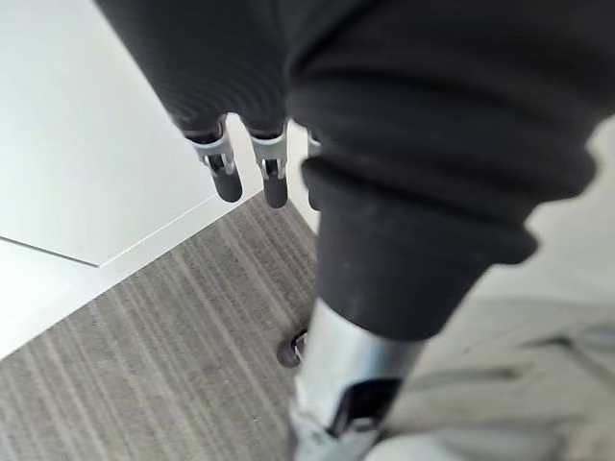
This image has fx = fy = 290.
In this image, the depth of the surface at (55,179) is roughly thirty-five centimetres.
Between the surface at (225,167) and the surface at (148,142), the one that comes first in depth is the surface at (225,167).
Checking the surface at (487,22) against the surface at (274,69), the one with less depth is the surface at (487,22).
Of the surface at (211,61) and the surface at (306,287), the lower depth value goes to the surface at (211,61).
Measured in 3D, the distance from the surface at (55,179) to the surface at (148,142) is twelve centimetres.
